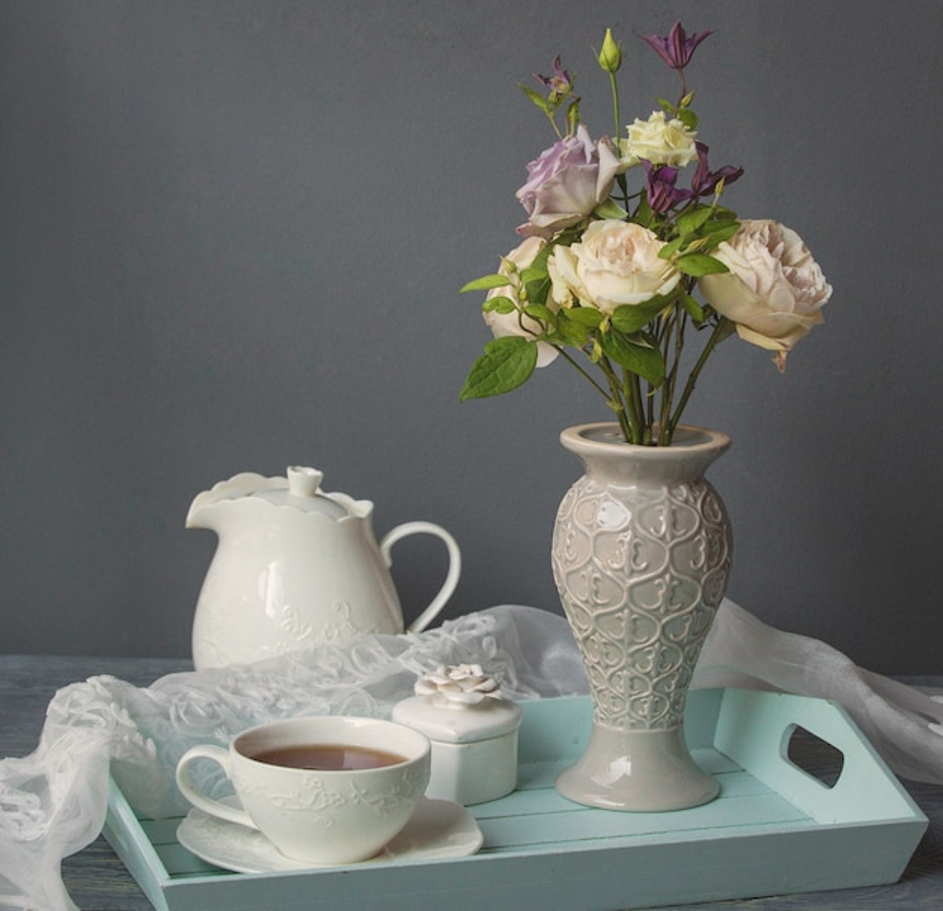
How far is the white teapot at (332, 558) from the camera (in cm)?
182.3
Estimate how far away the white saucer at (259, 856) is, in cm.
155.8
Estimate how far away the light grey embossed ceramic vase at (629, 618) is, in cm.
163.8
